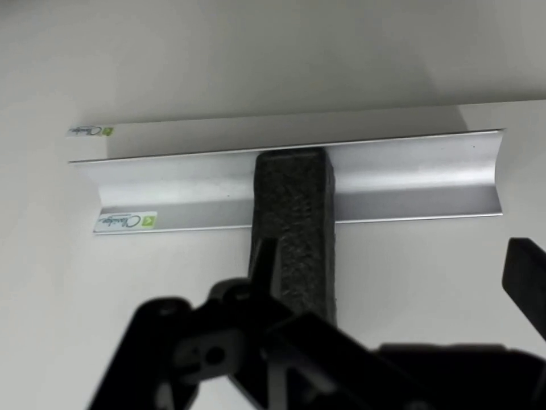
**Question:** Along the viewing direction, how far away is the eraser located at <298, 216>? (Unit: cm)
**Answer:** Estimated at 26.0 cm.

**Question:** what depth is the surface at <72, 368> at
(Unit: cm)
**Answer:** The depth is 28.6 cm.

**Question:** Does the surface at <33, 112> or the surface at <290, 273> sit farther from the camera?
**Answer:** The surface at <33, 112> is deeper.

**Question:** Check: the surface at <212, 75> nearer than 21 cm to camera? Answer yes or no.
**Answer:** No

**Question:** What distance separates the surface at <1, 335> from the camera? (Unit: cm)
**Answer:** It's about 31.5 cm away.

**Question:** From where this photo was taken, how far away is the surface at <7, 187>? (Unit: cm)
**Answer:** It's roughly 41.0 cm from the lens.

